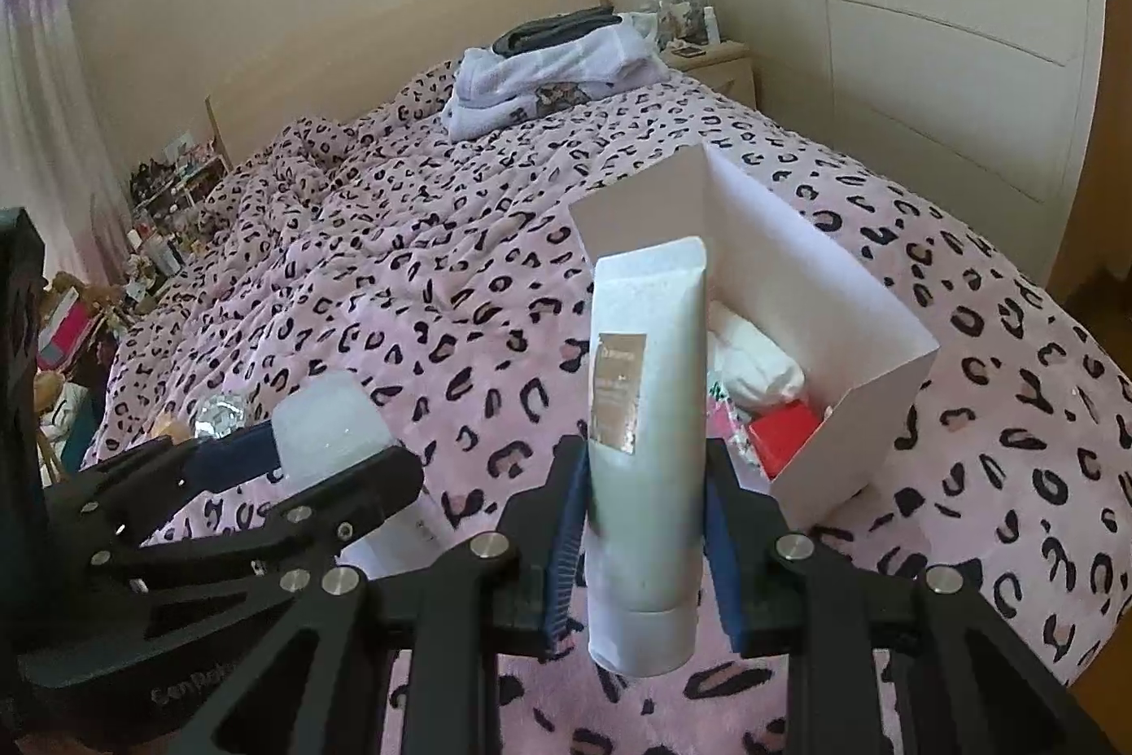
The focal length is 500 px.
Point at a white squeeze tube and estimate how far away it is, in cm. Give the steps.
Position in the image: (651, 296)
Endpoints: (589, 455), (704, 458)
Size in the image = √((704 - 589)² + (458 - 455)²) = 115 px
Real size ≈ 2.6 cm
Depth = focal length · real size / size in the image = 500 · 2.6 / 115 = 11.3 cm
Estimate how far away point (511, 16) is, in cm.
159.8
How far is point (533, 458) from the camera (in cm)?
38.2
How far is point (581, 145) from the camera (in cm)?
84.6
